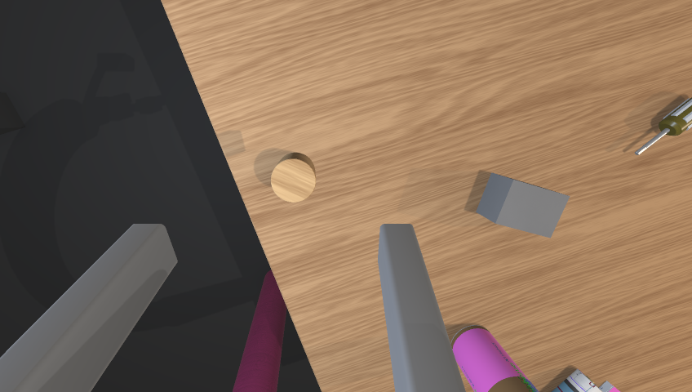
Operator: Relative to the camera, is point 241,291 farther off than the can @ 487,363?
A. Yes
B. No
Robot: A.
Operator: What's the depth to the block @ 521,205?
A. 30 cm
B. 46 cm
C. 108 cm
D. 71 cm
Robot: A.
Operator: Assess if point 456,316 is at a larger distance from the camera than the cylinder @ 294,177.
A. Yes
B. No
Robot: A.
